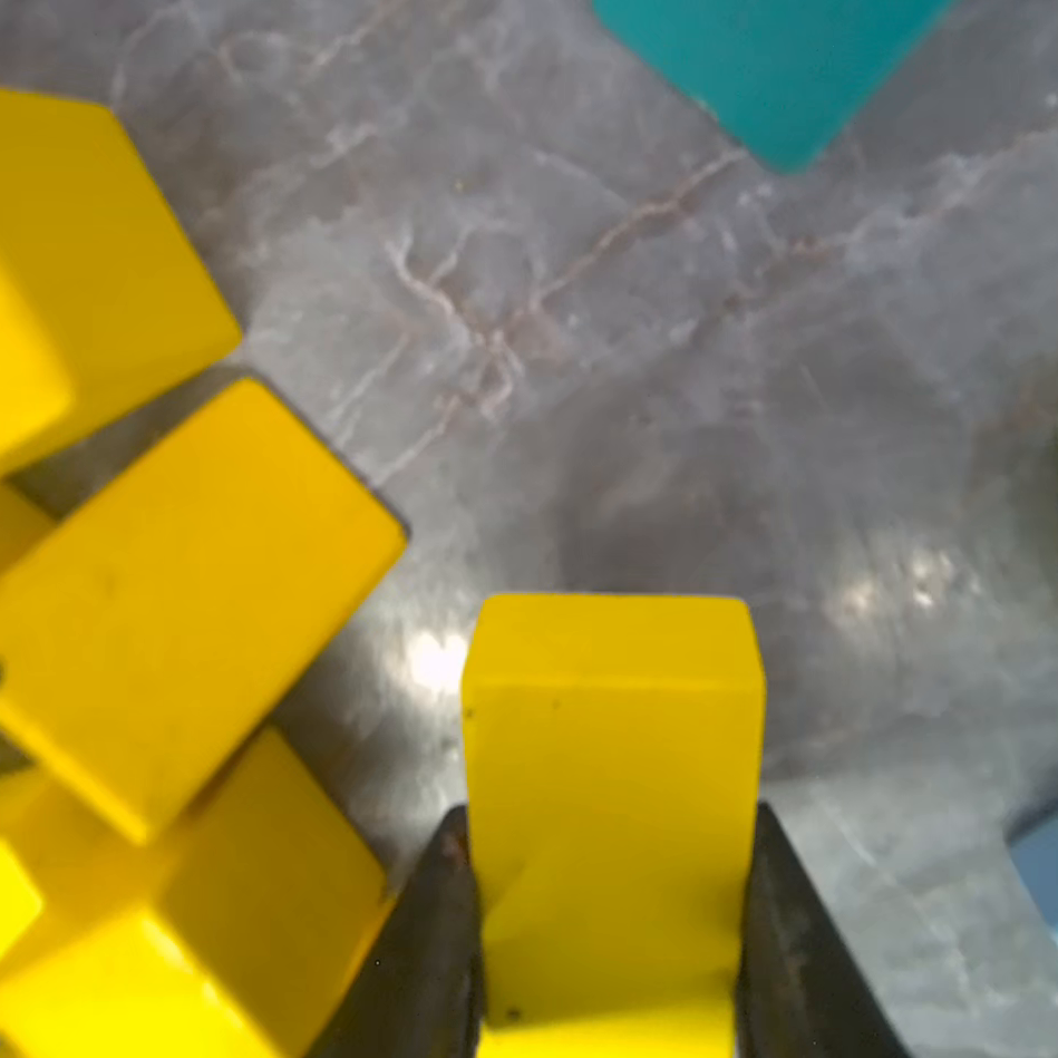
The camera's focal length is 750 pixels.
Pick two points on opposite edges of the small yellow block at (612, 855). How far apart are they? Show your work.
Physical span ≈ 2.9 cm
Opposite edges: (472, 855), (750, 855)
Span in the image = 750 − 472 = 278 px
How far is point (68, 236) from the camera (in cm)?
7.2
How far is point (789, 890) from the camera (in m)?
0.080
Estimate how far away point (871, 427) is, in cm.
9.2
